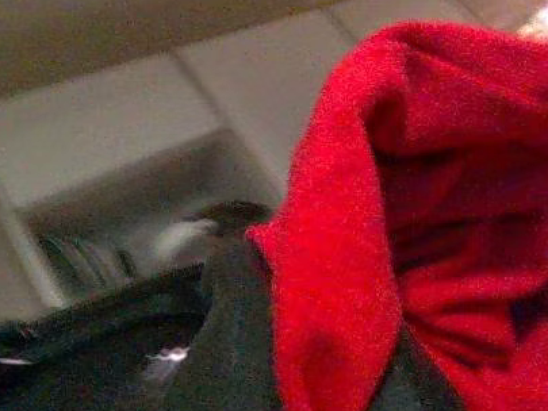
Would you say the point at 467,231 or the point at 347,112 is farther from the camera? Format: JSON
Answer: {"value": "point at 467,231"}
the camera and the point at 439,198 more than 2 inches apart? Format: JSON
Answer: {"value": true}
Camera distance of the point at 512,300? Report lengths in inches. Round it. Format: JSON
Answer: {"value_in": 4}
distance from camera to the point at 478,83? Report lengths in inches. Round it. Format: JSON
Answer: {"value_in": 3}
